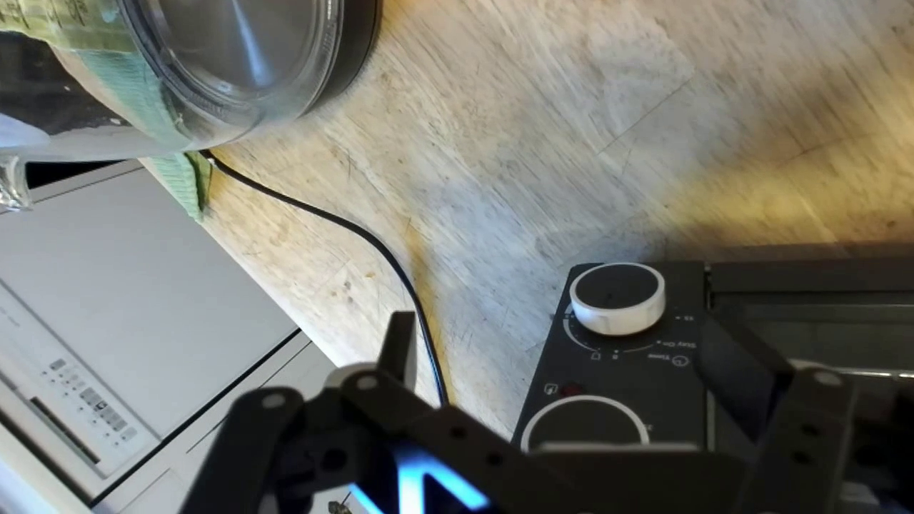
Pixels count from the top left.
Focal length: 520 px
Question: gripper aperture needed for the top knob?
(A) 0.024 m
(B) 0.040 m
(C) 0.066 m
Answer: B

